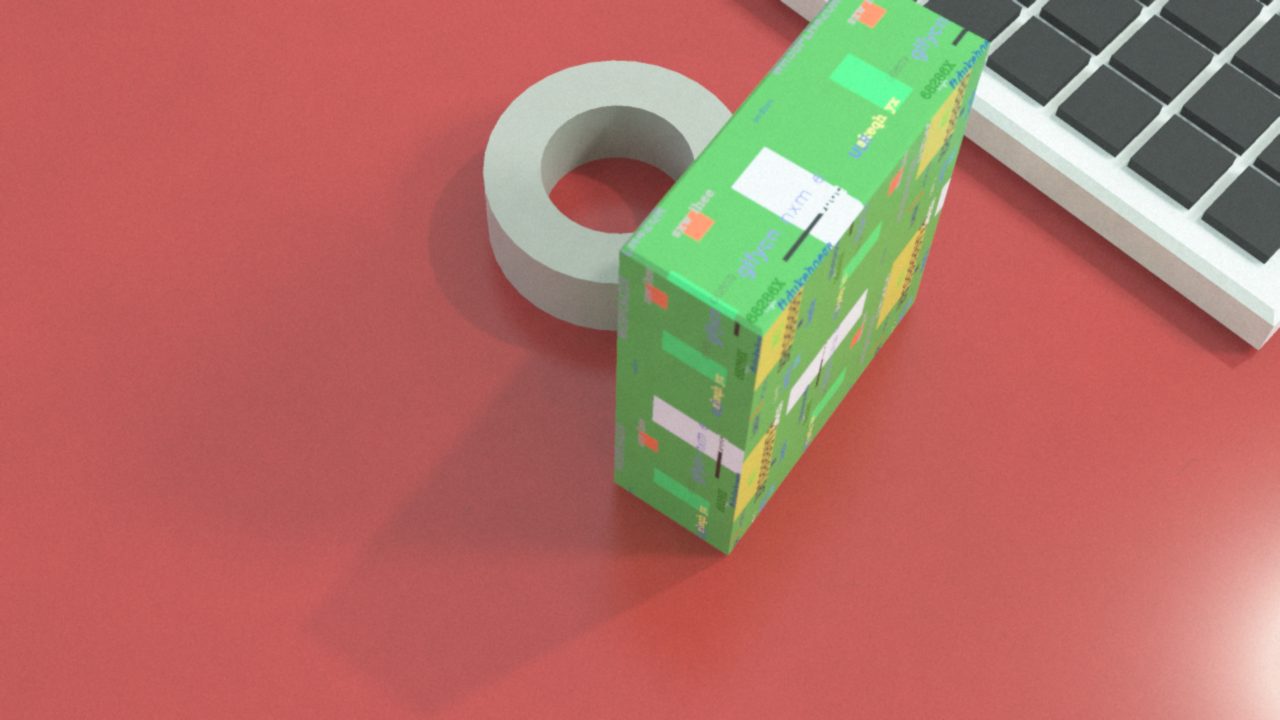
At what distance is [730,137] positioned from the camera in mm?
307

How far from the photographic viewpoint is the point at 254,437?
1.238 ft

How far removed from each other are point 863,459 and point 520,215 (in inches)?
3.35

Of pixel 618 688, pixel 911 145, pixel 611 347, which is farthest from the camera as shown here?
pixel 611 347

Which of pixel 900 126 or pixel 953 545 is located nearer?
pixel 900 126

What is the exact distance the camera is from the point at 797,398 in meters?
0.341

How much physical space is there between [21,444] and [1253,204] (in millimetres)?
256

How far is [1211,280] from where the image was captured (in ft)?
1.265

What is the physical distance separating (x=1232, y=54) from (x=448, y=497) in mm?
196

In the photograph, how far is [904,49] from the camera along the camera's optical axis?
0.317 meters

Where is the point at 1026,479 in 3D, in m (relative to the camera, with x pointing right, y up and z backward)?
(0.077, -0.024, -0.376)

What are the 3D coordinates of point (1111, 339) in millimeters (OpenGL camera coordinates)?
(98, 4, -392)

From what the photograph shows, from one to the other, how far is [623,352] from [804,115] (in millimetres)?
52

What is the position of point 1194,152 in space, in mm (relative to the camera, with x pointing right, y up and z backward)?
(117, 44, -395)

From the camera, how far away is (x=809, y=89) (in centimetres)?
31.2

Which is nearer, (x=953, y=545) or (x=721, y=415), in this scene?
(x=721, y=415)

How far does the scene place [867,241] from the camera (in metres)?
0.319

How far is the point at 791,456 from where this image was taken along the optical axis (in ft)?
1.207

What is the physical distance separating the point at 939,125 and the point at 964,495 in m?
0.088

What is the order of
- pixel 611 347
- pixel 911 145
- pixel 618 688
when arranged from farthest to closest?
pixel 611 347, pixel 618 688, pixel 911 145

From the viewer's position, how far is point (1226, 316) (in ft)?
1.279

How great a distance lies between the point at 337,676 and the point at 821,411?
0.106 metres
